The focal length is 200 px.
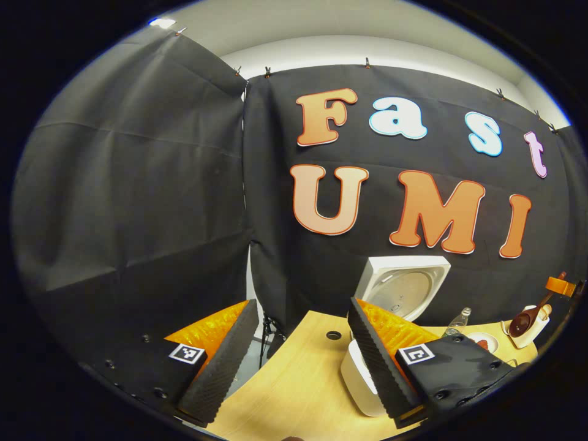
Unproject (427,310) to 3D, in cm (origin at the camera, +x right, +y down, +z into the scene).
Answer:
(55.8, 43.3, 60.1)

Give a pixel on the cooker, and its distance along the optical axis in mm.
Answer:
[402, 288], 364 mm

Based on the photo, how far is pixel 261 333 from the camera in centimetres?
108.4

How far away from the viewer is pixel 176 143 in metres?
0.518

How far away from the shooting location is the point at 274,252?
3.166 ft

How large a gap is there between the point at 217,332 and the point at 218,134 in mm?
846

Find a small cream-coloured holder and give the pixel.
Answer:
(535, 331)

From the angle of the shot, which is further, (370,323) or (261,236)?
(261,236)

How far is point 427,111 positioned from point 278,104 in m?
0.698

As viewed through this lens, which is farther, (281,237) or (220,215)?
(281,237)

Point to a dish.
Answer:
(483,342)

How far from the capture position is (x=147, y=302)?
38.5 cm

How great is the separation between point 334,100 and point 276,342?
5.211 ft

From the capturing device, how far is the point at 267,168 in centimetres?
90.2

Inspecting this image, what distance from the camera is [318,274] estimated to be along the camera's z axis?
85.9cm

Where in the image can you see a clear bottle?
(458, 322)

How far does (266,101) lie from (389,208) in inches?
34.08

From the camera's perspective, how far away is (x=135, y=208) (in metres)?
0.390

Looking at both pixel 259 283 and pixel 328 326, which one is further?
pixel 259 283

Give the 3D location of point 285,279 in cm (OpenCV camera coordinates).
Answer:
(-5.0, 36.3, 101.5)

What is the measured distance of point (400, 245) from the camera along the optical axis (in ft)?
2.134
